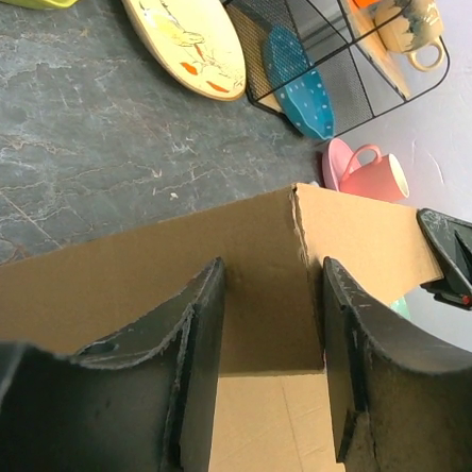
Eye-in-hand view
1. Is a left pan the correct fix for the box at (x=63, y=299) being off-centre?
yes
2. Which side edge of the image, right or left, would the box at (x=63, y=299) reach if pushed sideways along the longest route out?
right
